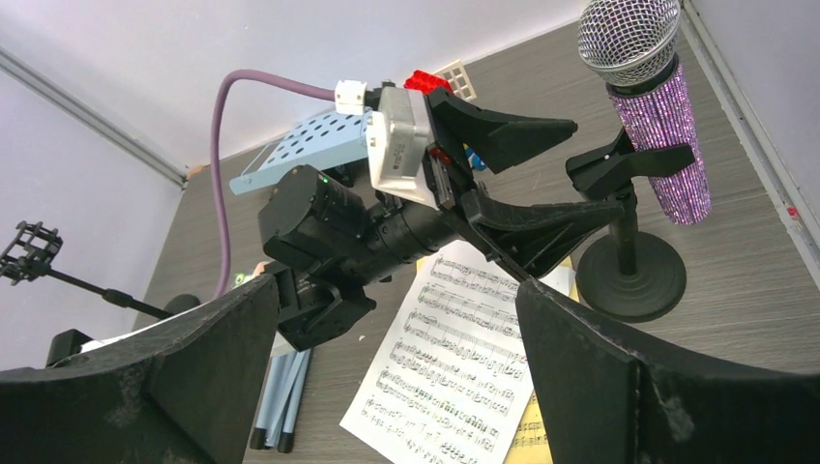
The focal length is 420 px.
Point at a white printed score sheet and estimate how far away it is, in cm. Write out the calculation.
Position in the image: (445, 391)
Edges: (388, 331), (527, 402)
Size in the image = sqrt((527 - 388)**2 + (402 - 331)**2) = 156 px
Physical size ~ 20.6 cm
Depth = focal length * physical size / size in the image = 420 * 20.6 / 156 = 55.5 cm
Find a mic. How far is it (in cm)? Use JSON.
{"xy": [628, 28], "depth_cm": 21.5}
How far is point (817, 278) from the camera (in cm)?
39.7
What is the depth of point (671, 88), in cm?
24.2
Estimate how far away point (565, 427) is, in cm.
10.6
